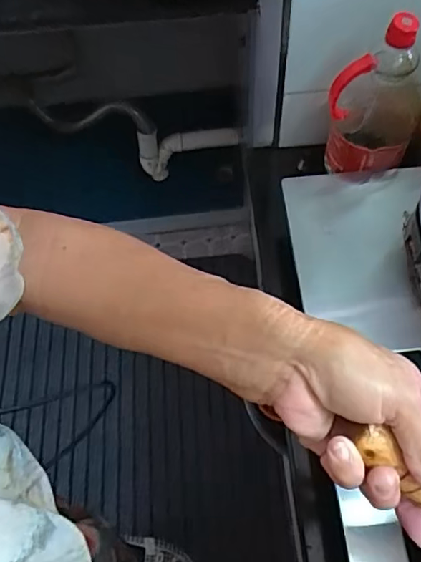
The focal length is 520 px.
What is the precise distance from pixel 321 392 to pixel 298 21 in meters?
0.56

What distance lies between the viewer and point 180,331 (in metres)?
0.32

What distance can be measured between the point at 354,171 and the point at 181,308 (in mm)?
484

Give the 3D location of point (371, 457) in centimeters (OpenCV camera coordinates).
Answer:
(8.7, 9.5, 28.3)

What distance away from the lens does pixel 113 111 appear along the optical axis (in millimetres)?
1386

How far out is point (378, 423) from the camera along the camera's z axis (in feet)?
0.90

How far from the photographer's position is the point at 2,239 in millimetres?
359

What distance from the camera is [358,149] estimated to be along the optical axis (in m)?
0.68

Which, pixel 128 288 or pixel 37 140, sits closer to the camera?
pixel 128 288

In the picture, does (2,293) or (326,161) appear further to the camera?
(326,161)

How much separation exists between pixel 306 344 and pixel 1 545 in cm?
19.6

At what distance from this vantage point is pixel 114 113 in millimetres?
1391

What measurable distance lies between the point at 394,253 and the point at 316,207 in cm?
17.6

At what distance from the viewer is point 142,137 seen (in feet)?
4.68

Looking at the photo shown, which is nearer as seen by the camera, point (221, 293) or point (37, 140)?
point (221, 293)

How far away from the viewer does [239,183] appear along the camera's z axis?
151.7 cm

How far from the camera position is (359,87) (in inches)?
26.04

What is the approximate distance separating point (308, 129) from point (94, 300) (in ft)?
2.02

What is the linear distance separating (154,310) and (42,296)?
0.09 meters

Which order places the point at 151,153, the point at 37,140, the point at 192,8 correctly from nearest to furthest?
1. the point at 192,8
2. the point at 151,153
3. the point at 37,140

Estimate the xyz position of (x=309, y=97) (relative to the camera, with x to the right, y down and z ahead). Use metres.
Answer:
(0.152, -0.281, 0.767)

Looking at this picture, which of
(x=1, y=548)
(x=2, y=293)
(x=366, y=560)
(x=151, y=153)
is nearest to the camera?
(x=1, y=548)

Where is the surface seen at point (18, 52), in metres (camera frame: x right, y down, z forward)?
(-0.450, -0.538, 1.212)
